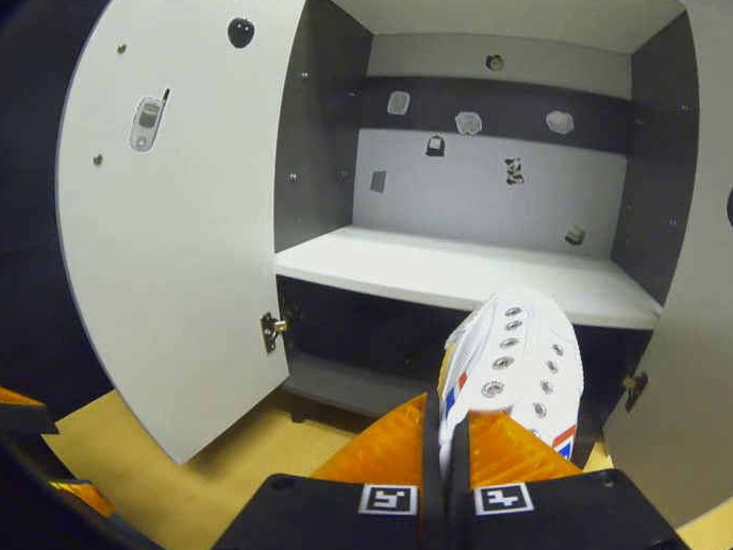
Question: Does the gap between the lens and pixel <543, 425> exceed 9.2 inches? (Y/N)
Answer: N

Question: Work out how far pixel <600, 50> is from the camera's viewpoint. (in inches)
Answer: The range from the camera to pixel <600, 50> is 14.1 inches.

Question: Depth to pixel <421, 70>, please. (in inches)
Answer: Seen from the camera, pixel <421, 70> lies at a depth of 20.2 inches.

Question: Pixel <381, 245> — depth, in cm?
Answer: Pixel <381, 245> appears at a camera distance of 52.6 centimeters.

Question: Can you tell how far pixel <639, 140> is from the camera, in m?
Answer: The distance from the camera to pixel <639, 140> is 0.353 meters.

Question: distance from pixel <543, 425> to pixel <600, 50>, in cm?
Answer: In the real scene, pixel <543, 425> and pixel <600, 50> are separated by 65.6 centimeters, point to point.

